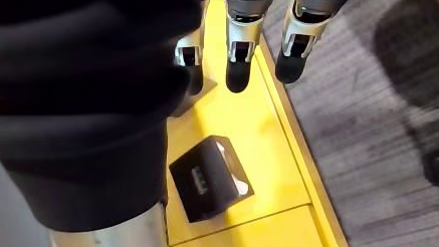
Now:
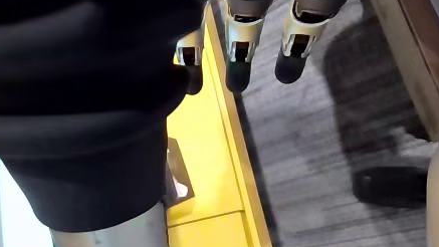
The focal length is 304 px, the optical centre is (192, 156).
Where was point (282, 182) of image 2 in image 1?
[342, 172]
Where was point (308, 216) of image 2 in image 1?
[376, 206]
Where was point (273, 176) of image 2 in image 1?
[331, 167]
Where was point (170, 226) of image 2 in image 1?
[232, 226]
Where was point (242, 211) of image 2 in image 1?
[310, 204]
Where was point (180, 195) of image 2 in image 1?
[241, 192]
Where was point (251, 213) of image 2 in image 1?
[321, 205]
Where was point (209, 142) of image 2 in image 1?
[265, 136]
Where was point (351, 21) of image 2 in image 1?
out of view
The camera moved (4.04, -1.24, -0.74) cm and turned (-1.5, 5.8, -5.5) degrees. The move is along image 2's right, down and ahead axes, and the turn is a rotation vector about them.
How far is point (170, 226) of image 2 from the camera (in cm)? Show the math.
Match in image 1: (232, 226)
Lens distortion: small
Corrected for the turn = (232, 226) rotated by (1.5, -5.8, 5.5) degrees = (195, 219)
Disparity in x = 195 - 170 = 25 px
Pixels from centre = 195 - 192 = 3 px
Depth = (focal length · move right - pixels from centre · move ahead) / disparity = (304 · 4.04 - 3 · (-0.74)) / 25 = (1228.16 - (-2.22)) / 25 = 1230.38 / 25 = 49.2 cm
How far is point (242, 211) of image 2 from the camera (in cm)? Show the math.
Match in image 1: (310, 204)
Lens distortion: small
Corrected for the turn = (310, 204) rotated by (1.5, -5.8, 5.5) degrees = (271, 204)
Disparity in x = 271 - 242 = 29 px
Pixels from centre = 271 - 192 = 79 px
Depth = (focal length · move right - pixels from centre · move ahead) / disparity = (304 · 4.04 - 79 · (-0.74)) / 29 = (1228.16 - (-58.46)) / 29 = 1286.62 / 29 = 44.4 cm
